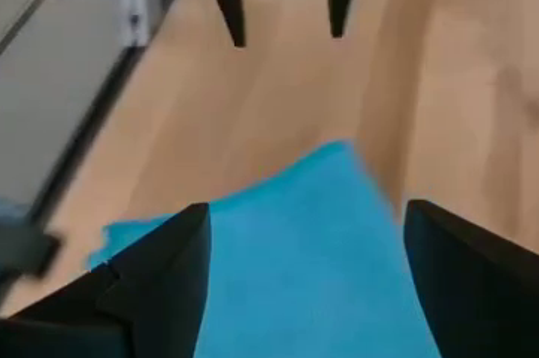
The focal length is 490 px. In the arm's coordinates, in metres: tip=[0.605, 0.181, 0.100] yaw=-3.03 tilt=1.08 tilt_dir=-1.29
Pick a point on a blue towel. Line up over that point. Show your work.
Blue towel: pixel (315, 334)
Going straight down, the gripper lands at: (367, 346)
Gap right in the picture ≈ -0.019 m
Gap up in the picture ≈ 0.006 m
Picture right, in the arm's axes = (cos(yaw), sin(yaw)) = (cos(-3.03), sin(-3.03)) = (-0.994, -0.111)
Picture up, in the arm's axes = (-sin(yaw), cos(yaw)) = (0.111, -0.994)
Move = gap right * picture right + gap up * picture up = -0.019 * (-0.994, -0.111) + 0.006 * (0.111, -0.994) = (0.020, -0.004) m
New position = tip + move = (0.605, 0.181) + (0.020, -0.004) = (0.625, 0.177) m
Distance to move = sqrt(0.020^2 + (-0.004)^2) = 0.02040 m
Already lined up (within 0.02 m)? 0.02040 >= 0.02, so no
